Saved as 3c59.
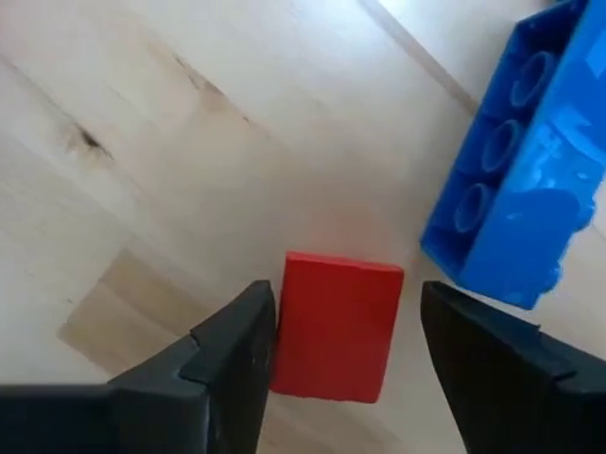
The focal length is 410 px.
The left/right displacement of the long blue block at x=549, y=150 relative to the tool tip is 0.038 metres to the right.
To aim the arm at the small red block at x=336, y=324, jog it 0.005 metres to the left and 0.006 metres down.
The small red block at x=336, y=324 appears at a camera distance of 0.109 metres.
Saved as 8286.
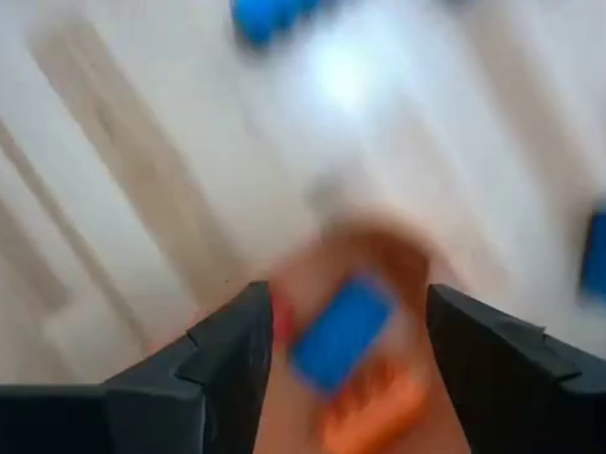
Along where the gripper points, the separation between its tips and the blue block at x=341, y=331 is 0.114 metres.
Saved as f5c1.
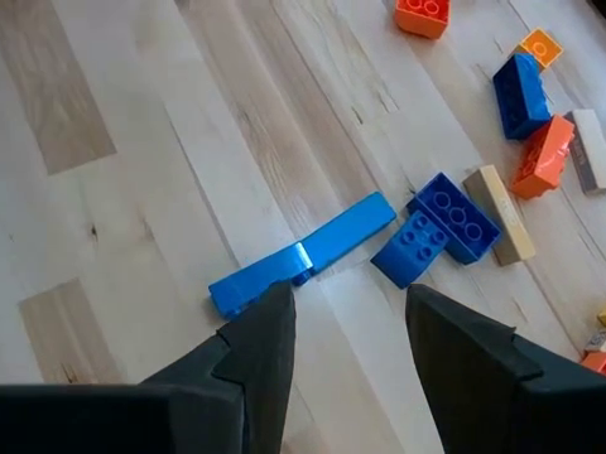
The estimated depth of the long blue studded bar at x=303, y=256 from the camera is 0.276 metres.
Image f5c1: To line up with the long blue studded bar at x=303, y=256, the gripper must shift left.
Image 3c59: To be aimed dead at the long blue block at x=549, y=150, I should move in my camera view up.
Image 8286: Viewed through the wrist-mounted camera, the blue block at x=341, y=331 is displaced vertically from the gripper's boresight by 0.089 metres down.
